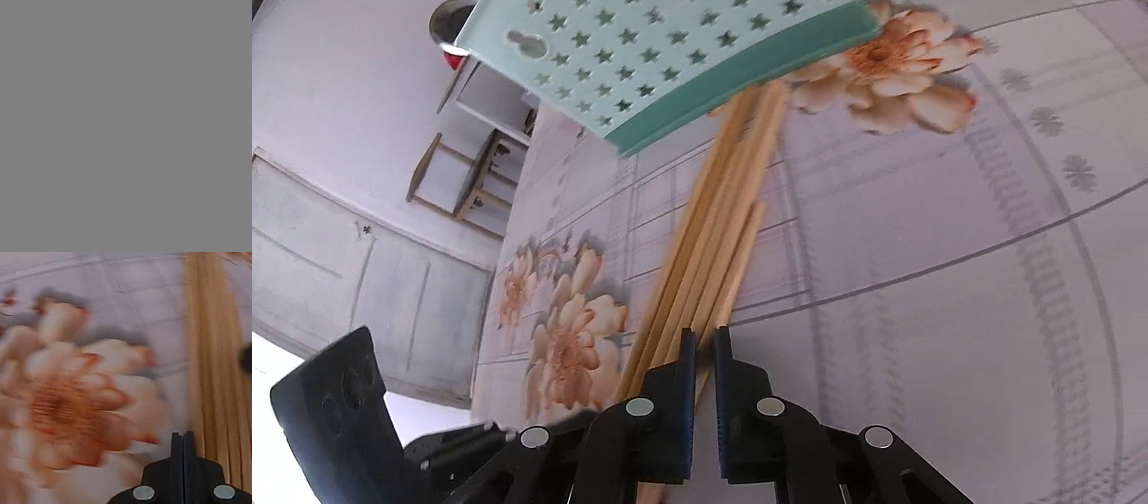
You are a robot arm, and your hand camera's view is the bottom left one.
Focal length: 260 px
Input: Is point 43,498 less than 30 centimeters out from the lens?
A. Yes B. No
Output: A. Yes
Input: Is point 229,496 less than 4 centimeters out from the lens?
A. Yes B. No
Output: B. No
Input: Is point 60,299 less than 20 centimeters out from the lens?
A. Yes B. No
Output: A. Yes
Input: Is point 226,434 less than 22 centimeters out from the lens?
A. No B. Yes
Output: B. Yes
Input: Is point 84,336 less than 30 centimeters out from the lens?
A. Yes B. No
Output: A. Yes
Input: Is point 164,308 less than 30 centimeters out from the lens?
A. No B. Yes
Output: B. Yes
